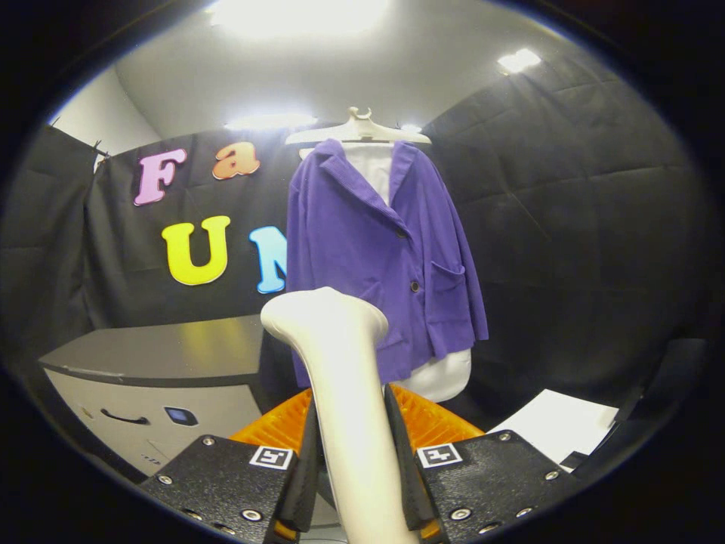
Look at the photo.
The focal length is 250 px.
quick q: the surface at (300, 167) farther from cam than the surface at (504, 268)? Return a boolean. false
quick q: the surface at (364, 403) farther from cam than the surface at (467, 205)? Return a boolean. false
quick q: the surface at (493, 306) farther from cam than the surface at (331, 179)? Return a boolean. true
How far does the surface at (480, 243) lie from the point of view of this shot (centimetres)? 96.0
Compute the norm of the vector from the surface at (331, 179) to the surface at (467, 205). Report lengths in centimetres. 76.0
